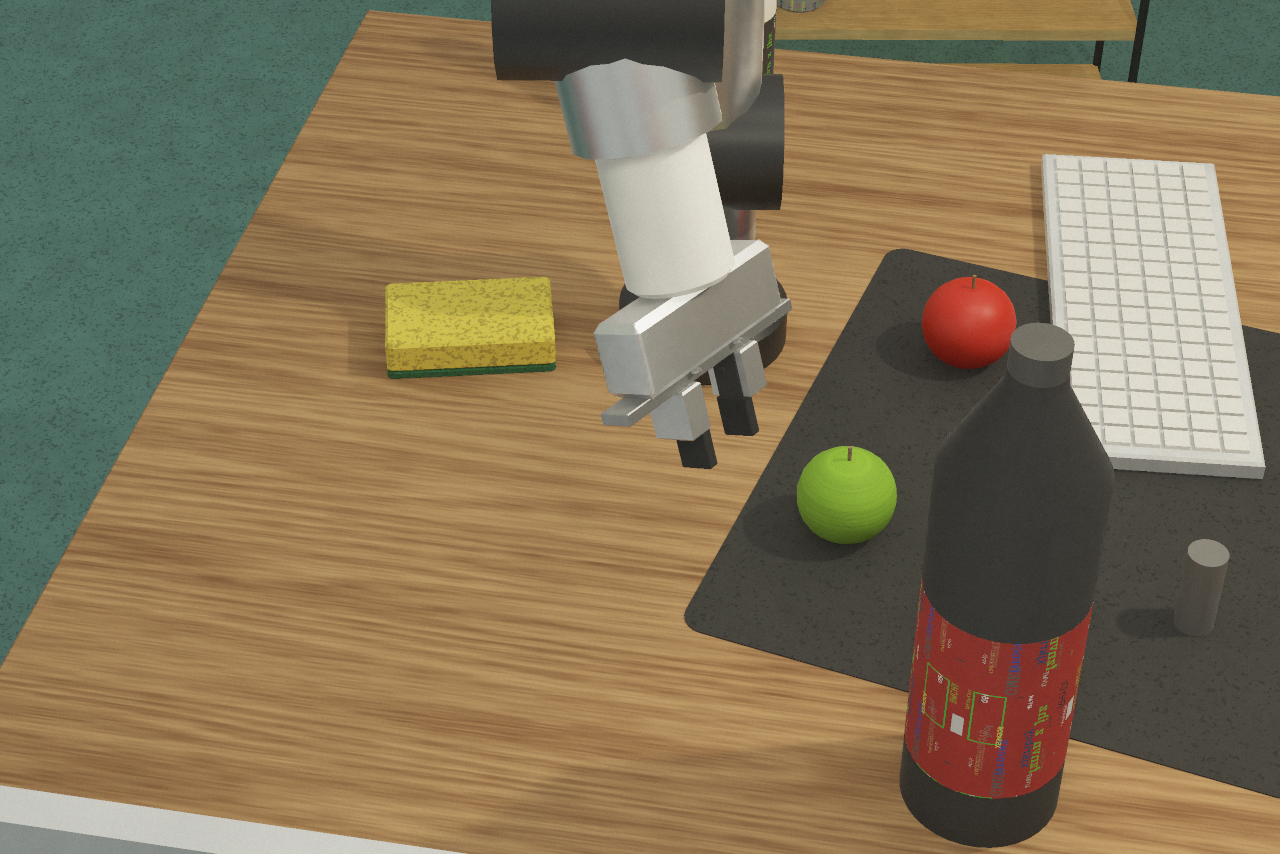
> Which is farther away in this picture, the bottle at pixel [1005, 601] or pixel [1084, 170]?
pixel [1084, 170]
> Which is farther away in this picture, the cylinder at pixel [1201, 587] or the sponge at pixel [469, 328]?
sponge
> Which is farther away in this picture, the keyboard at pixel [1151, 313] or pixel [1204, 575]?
keyboard at pixel [1151, 313]
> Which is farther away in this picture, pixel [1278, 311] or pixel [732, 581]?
pixel [1278, 311]
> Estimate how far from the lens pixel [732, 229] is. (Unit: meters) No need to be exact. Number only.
1.5
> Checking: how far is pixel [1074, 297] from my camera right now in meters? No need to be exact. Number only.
1.6
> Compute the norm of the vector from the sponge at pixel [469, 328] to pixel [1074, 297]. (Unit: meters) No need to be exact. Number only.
0.4
